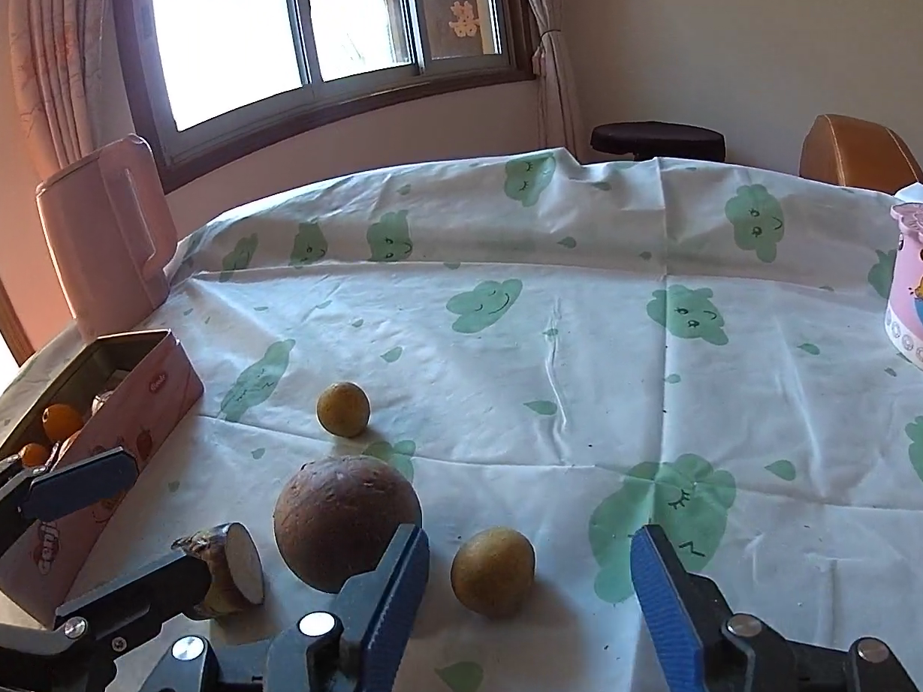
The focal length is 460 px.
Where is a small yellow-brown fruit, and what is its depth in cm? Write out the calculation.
Position in the image: (493, 571)
Opposite edges: (454, 556), (533, 586)
Span in the image = √((533 − 454)² + (586 − 556)²) = 85 px
True span ≈ 2.5 cm
Depth = focal length × true span ÷ span in the image = 460 × 2.5 ÷ 85 = 13.5 cm
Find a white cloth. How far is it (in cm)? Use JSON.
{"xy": [596, 347], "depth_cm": 23.4}
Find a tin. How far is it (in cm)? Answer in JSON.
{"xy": [145, 392], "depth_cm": 20.5}
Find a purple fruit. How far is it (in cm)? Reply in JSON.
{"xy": [346, 522], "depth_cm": 12.3}
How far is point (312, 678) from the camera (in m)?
0.06
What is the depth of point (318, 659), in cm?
7.0
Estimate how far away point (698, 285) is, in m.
0.28
